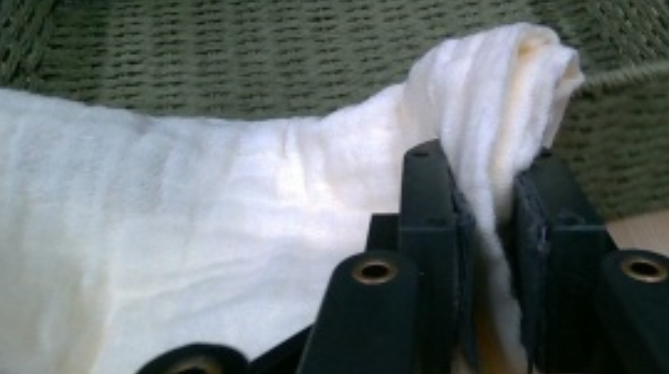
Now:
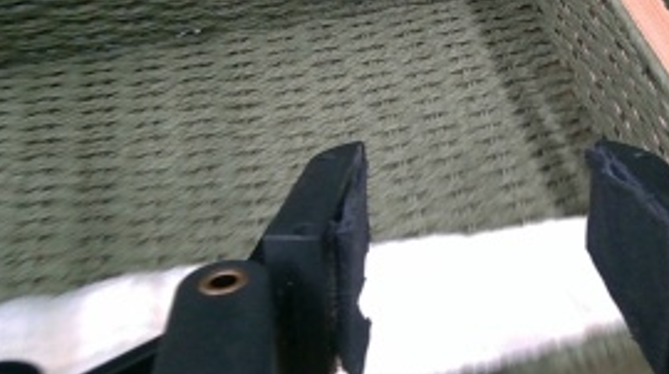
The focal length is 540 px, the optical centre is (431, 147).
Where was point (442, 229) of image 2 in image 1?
hidden
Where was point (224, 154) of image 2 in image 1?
[309, 51]
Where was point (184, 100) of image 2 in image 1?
[275, 14]
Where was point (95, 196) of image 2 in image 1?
[213, 79]
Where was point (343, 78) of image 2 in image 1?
out of view
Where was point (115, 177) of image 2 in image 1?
[226, 66]
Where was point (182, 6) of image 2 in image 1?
out of view
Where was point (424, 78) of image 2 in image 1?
out of view
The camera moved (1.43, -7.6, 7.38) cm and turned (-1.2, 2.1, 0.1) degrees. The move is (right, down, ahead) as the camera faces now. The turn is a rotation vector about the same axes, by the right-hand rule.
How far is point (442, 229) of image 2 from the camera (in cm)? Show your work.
Same point in image 1: hidden, so can't triangulate
Depth by eye ≈ 26.5 cm
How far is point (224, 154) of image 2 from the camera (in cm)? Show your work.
Same point in image 1: (309, 51)
Lens distortion: small
With the camera's turn undone = (309, 51) rotated by (1.2, -2.1, -0.1) degrees = (287, 39)
Shift in y = 39 - 154 = -115 px
Pixels from centre = 39 - 147 = -108 px
Depth = (focal length * move down - pixels from centre * move ahead) / shift = (540 * (-7.6) - (-108) * 7.38) / (-115) = (-4104 - (-797.04)) / (-115) = -3306.96 / (-115) = 28.8 cm
